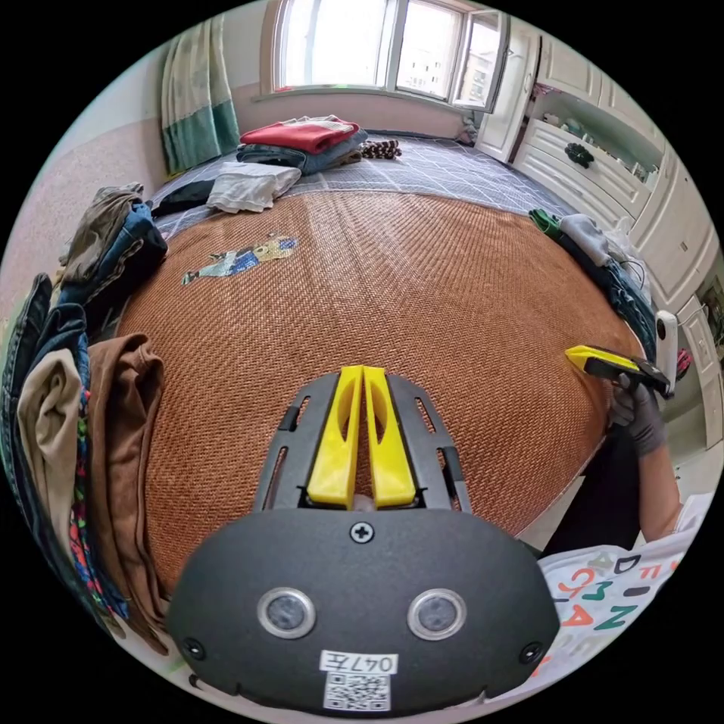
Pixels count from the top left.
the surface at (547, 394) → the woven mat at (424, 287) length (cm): 25.2
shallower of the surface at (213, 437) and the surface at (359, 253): surface at (213, 437)
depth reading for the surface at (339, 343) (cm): 25.2
